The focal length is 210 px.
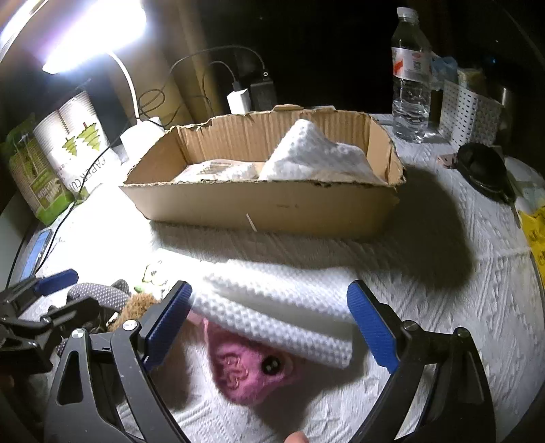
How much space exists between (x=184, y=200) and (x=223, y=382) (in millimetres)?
142

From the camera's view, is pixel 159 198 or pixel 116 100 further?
pixel 116 100

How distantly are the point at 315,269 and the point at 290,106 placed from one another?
17.3 cm

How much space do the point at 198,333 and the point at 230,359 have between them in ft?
0.17

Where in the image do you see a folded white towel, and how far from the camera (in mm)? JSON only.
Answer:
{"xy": [272, 306], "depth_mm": 109}

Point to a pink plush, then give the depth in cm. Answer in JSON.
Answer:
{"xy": [248, 371], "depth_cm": 9.0}

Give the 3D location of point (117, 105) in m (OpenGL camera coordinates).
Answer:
(-0.422, 0.326, -0.398)

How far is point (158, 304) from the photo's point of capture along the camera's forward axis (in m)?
0.08

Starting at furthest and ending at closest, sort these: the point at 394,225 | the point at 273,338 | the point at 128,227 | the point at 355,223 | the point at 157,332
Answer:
the point at 128,227, the point at 394,225, the point at 355,223, the point at 273,338, the point at 157,332

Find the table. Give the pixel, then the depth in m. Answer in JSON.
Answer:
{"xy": [425, 272], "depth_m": 0.134}

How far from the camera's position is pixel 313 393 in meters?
0.10

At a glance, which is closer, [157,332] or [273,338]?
[157,332]

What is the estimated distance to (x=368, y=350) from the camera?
0.358 feet

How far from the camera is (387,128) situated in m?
0.30

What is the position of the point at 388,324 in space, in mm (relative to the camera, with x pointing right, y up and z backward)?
(47, -41, -66)

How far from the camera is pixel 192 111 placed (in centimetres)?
51.8

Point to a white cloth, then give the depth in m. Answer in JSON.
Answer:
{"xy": [316, 156], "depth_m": 0.109}

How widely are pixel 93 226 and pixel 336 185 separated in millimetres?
351

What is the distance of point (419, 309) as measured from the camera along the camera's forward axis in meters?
0.12

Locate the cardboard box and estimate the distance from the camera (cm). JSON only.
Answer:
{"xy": [272, 208], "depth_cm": 15.3}

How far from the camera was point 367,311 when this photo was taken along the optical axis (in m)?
0.08

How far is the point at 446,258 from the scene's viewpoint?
13.6cm
